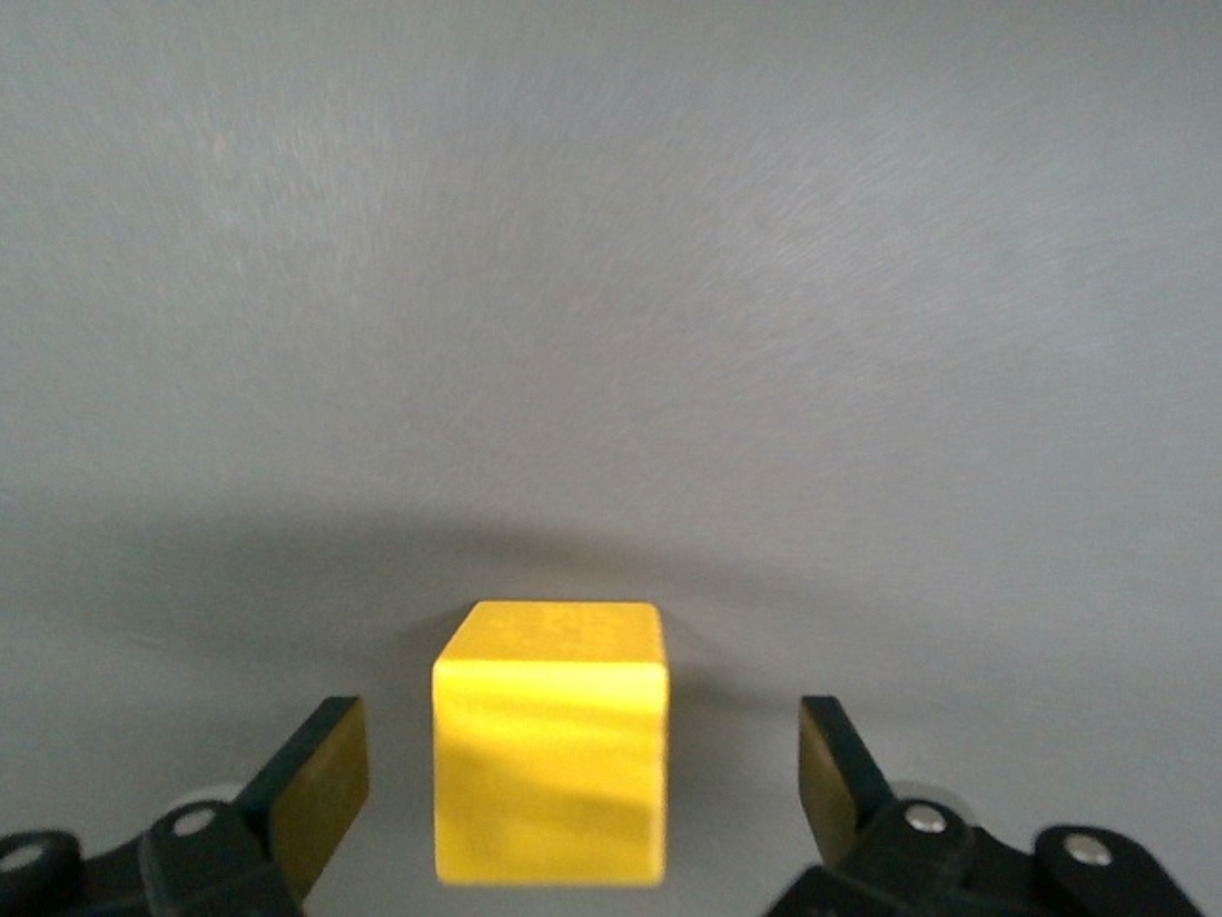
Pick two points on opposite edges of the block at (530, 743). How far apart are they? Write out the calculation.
Real size ≈ 4.7 cm
Edge pixels: (434, 743), (667, 743)
Apparent size = 667 − 434 = 233 px
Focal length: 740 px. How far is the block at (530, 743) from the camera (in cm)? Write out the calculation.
Depth = focal length × real size / apparent size = 740 × 4.7 / 233 = 14.9 cm
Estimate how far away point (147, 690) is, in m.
0.201
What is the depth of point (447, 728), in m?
0.148
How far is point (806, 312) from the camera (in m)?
0.198
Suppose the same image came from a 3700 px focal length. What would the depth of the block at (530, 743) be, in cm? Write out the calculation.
Depth = focal length × real size / apparent size = 3700 × 4.7 / 233 = 74.6 cm
